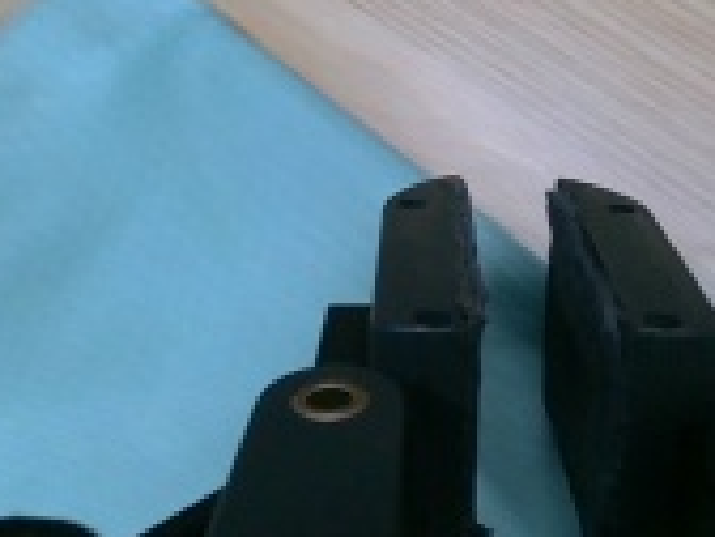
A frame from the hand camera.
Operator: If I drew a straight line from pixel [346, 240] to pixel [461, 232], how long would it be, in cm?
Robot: 3.9 cm.
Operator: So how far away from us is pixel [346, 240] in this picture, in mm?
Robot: 126 mm.
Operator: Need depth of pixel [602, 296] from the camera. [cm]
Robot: 7.7 cm.
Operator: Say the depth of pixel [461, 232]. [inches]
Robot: 3.5 in.
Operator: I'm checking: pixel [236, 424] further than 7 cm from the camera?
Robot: Yes.
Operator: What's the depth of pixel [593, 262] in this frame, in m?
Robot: 0.082 m.
